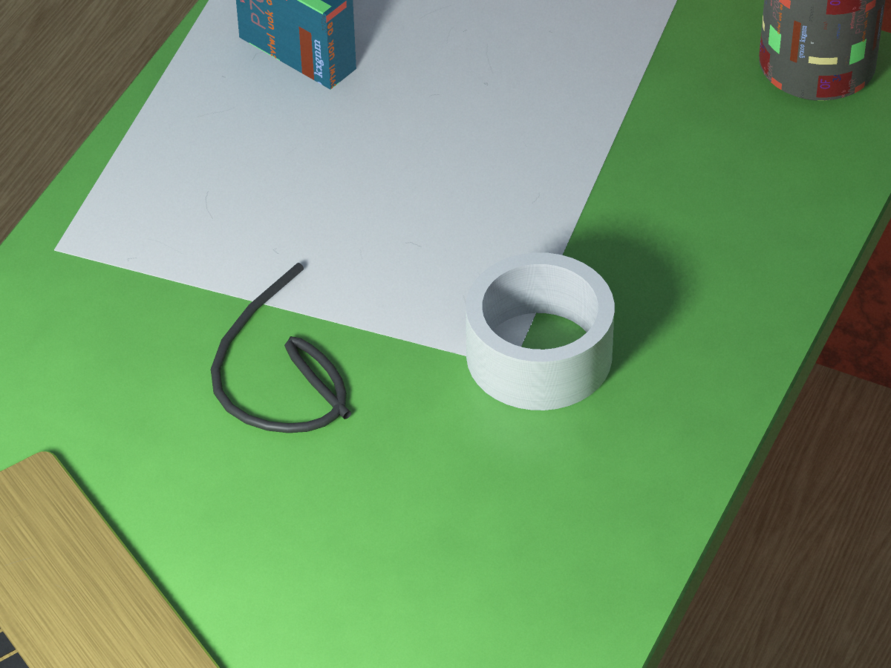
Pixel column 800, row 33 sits 1.96m from the camera.
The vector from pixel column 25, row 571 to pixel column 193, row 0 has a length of 1.64m.
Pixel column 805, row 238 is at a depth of 1.92m.
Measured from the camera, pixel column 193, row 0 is 3.27m away.
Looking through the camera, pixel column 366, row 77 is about 2.03m away.
